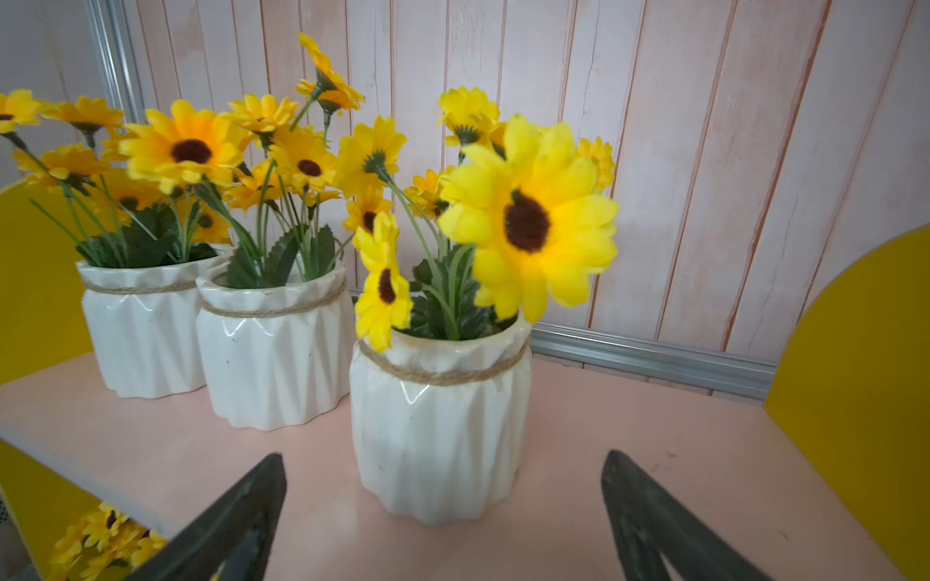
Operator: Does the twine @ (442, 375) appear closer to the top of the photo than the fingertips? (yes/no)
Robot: yes
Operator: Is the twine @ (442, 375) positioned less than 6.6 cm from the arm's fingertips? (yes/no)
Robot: yes
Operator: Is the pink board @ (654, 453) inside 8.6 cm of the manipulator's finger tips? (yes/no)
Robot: no
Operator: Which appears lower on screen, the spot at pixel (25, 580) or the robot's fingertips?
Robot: the spot at pixel (25, 580)
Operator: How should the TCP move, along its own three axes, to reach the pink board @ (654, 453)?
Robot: right: 12.5 cm; down: 8.5 cm; forward: 7.3 cm
